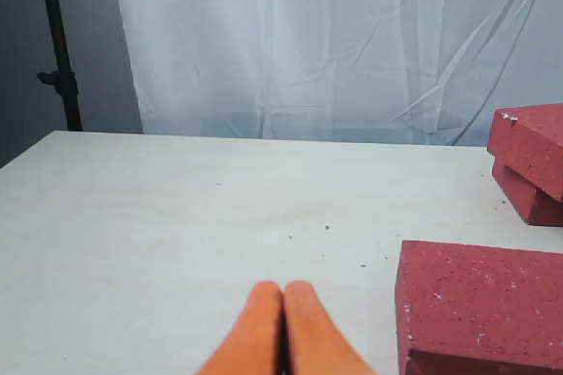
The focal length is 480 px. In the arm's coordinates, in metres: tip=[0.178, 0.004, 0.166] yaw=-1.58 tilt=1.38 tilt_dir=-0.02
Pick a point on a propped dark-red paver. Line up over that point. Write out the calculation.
Propped dark-red paver: at (494, 319)
Going straight down, the gripper lands: below the picture
Error right in the picture: about 0.142 m
Error up in the picture: about 0.135 m
Picture right, in the arm's axes = (cos(yaw), sin(yaw)) = (cos(-1.58), sin(-1.58)) = (-0.009, -1.000)
Picture up, in the arm's axes = (-sin(yaw), cos(yaw)) = (1.000, -0.009)
Move = error right * picture right + error up * picture up = 0.142 * (-0.009, -1.000) + 0.135 * (1.000, -0.009) = (0.134, -0.143) m
New position = tip + move = (0.178, 0.004) + (0.134, -0.143) = (0.312, -0.139) m
Distance to move = sqrt(0.134^2 + (-0.143)^2) = 0.196 m
Lined up before the move (within 0.02 m)? 0.196 >= 0.02, so no
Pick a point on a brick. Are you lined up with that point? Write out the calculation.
Brick: at (533, 204)
Going straight down, the gripper lands: below the picture
Error right in the picture: about 0.260 m
Error up in the picture: about 0.320 m
Picture right, in the arm's axes = (cos(yaw), sin(yaw)) = (cos(-1.58), sin(-1.58)) = (-0.009, -1.000)
Picture up, in the arm's axes = (-sin(yaw), cos(yaw)) = (1.000, -0.009)
Move = error right * picture right + error up * picture up = 0.260 * (-0.009, -1.000) + 0.320 * (1.000, -0.009) = (0.318, -0.263) m
New position = tip + move = (0.178, 0.004) + (0.318, -0.263) = (0.496, -0.259) m
Distance to move = sqrt(0.318^2 + (-0.263)^2) = 0.413 m
Lined up (within 0.02 m)? 0.413 >= 0.02, so no
